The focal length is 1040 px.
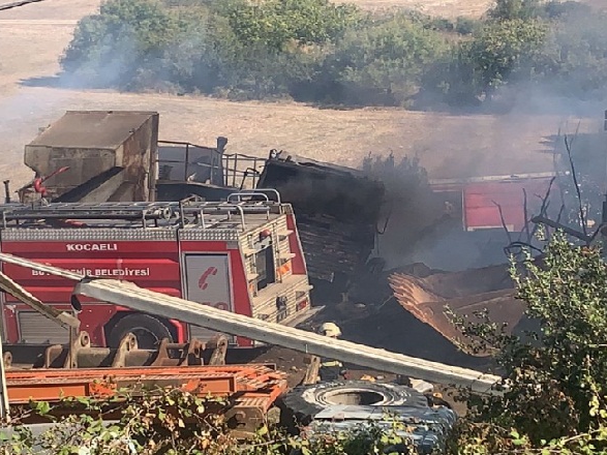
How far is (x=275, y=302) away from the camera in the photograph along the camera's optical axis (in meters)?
13.1

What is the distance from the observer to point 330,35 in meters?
47.5

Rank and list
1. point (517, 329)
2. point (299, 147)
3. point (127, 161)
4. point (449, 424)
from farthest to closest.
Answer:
point (299, 147), point (127, 161), point (517, 329), point (449, 424)

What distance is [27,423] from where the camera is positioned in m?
7.86

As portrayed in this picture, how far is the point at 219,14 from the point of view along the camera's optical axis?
50.9m

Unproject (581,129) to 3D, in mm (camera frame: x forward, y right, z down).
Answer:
(32872, 8849, -3110)

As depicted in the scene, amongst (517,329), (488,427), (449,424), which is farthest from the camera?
(517,329)

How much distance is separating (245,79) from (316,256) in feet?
96.4

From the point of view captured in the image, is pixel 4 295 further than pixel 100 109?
No

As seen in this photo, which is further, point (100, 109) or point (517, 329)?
point (100, 109)

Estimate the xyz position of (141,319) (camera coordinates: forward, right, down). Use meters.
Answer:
(12.71, -1.97, 1.11)

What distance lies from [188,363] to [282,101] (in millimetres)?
32599

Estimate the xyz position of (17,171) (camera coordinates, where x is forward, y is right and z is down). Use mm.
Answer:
(33543, -9144, -1800)

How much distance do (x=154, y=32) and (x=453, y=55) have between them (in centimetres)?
1409

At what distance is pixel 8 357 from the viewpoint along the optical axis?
11.3 meters

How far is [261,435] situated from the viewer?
5.81 metres

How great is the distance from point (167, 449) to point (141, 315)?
598 centimetres

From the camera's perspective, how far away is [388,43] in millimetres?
43849

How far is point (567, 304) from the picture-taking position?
6.28 metres

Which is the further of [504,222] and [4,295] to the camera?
[504,222]

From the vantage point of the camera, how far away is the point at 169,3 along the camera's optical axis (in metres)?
61.5

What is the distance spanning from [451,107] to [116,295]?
109ft

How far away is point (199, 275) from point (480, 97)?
28634 mm
